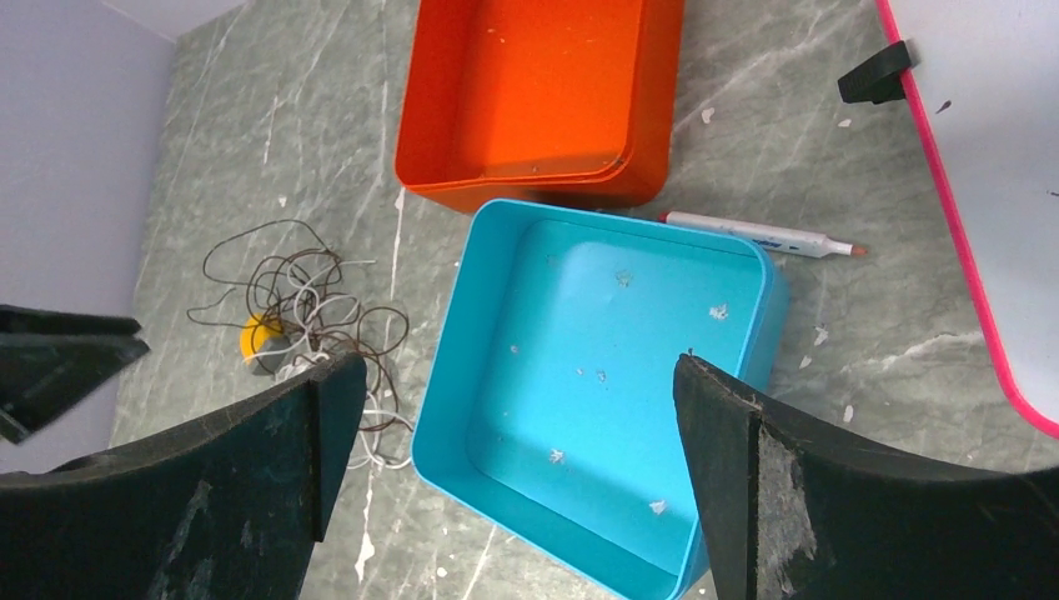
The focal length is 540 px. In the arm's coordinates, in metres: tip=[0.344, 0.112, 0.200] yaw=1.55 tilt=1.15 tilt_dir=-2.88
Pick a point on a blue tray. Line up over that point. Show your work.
Blue tray: pixel (593, 293)
Going straight down, the gripper lands at: (707, 386)
Offset right in the picture ~ -0.070 m
Offset up in the picture ~ 0.062 m
Picture right, in the arm's axes = (cos(yaw), sin(yaw)) = (cos(1.55), sin(1.55)) = (0.021, 1.000)
Picture up, in the arm's axes = (-sin(yaw), cos(yaw)) = (-1.000, 0.021)
Move = offset right * picture right + offset up * picture up = -0.070 * (0.021, 1.000) + 0.062 * (-1.000, 0.021) = (-0.063, -0.069) m
New position = tip + move = (0.344, 0.112) + (-0.063, -0.069) = (0.281, 0.043) m
Length of the move = sqrt((-0.063)**2 + (-0.069)**2) = 0.093 m
Lined up before moving (within 0.02 m)? 0.093 >= 0.02, so no
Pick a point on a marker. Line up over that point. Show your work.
Marker: pixel (811, 244)
Going straight down, the gripper lands at: (707, 386)
Offset right in the picture ~ 0.061 m
Offset up in the picture ~ 0.071 m
Picture right, in the arm's axes = (cos(yaw), sin(yaw)) = (cos(1.55), sin(1.55)) = (0.021, 1.000)
Picture up, in the arm's axes = (-sin(yaw), cos(yaw)) = (-1.000, 0.021)
Move = offset right * picture right + offset up * picture up = 0.061 * (0.021, 1.000) + 0.071 * (-1.000, 0.021) = (-0.070, 0.062) m
New position = tip + move = (0.344, 0.112) + (-0.070, 0.062) = (0.274, 0.174) m
Length of the move = sqrt((-0.070)**2 + 0.062**2) = 0.094 m
Lined up before moving (within 0.02 m)? 0.094 >= 0.02, so no
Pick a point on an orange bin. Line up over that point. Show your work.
Orange bin: pixel (538, 113)
Going straight down, the gripper lands at: (707, 386)
Offset right in the picture ~ -0.109 m
Offset up in the picture ~ 0.200 m
Picture right, in the arm's axes = (cos(yaw), sin(yaw)) = (cos(1.55), sin(1.55)) = (0.021, 1.000)
Picture up, in the arm's axes = (-sin(yaw), cos(yaw)) = (-1.000, 0.021)
Move = offset right * picture right + offset up * picture up = -0.109 * (0.021, 1.000) + 0.200 * (-1.000, 0.021) = (-0.202, -0.105) m
New position = tip + move = (0.344, 0.112) + (-0.202, -0.105) = (0.142, 0.007) m
Length of the move = sqrt((-0.202)**2 + (-0.105)**2) = 0.228 m
Lined up before moving (within 0.02 m)? 0.228 >= 0.02, so no
